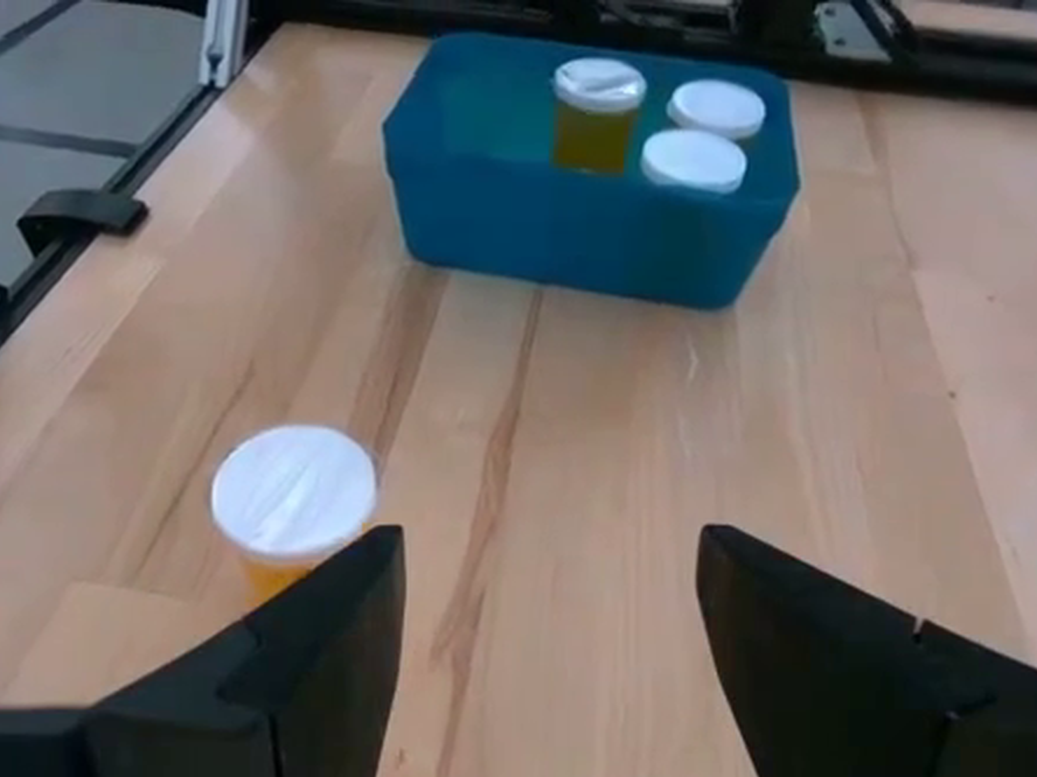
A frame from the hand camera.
Sorting items by how far they are from the camera, closest first, does the white cap seen at (x=295, y=479) come after the pale round cap seen at (x=601, y=85)?
no
To hold on to the white cap seen at (x=295, y=479) for as long as possible while panning, which way should the camera go, right or left?
left
In pixel coordinates with the origin at the top-left and y increasing downward, which has the smaller y value: the white cap seen at (x=295, y=479) or the pale round cap seen at (x=601, y=85)?
the pale round cap
If the image were flipped left-to-right, on which side of the white cap seen at (x=295, y=479) would the pale round cap seen at (x=601, y=85) be, right or left?
left
